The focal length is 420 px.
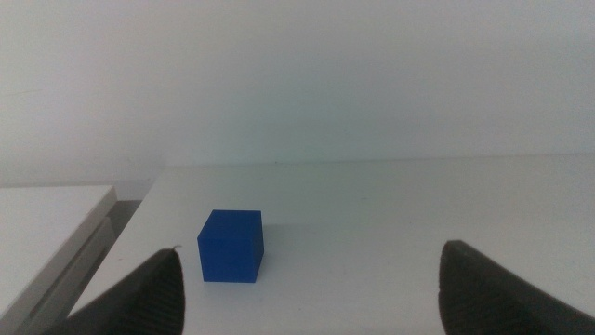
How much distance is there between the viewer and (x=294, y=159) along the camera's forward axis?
25.31 inches

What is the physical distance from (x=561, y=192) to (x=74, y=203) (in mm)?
628

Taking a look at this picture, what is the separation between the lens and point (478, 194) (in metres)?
0.538

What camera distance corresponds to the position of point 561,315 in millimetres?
78

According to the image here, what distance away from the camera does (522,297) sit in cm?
8.5

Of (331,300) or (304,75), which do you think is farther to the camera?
(304,75)

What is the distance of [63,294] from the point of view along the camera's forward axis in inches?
18.26

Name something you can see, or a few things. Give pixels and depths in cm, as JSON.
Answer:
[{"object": "blue cube", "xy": [231, 244], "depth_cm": 38.4}]

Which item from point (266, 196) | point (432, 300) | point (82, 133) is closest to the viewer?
point (432, 300)

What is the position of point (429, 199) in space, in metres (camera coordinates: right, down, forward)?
(0.162, 0.038, 0.534)

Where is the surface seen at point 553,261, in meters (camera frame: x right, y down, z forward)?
(0.247, 0.090, 0.416)

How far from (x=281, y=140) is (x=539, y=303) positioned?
0.557 meters

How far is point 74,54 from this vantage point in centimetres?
57.3

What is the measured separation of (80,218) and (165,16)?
0.914 ft

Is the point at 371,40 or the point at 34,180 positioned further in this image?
the point at 34,180

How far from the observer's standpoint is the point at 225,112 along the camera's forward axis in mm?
610

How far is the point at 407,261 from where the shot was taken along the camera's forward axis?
0.426 metres

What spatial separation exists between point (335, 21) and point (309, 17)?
3.5 cm
